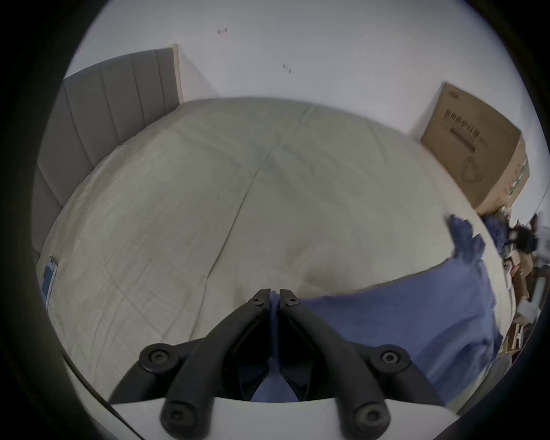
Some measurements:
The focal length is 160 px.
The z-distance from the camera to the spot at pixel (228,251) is 17.3 cm.
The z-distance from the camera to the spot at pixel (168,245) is 16.8 cm.
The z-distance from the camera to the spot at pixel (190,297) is 13.8 cm.
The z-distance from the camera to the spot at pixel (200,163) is 26.9 cm.
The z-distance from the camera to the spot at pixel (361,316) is 13.6 cm.
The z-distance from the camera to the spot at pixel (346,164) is 30.8 cm.
